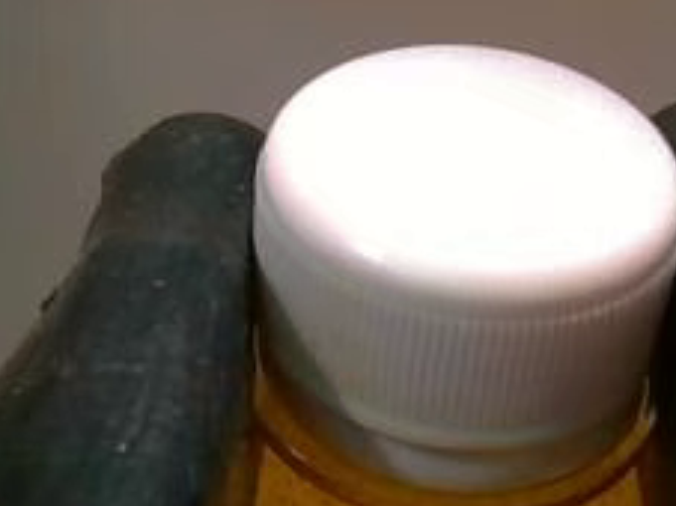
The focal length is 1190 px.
Q1. Would the white cap seen at (472,215) make it through a 6 centimeters-wide passage?
(A) Yes
(B) No
A1. A

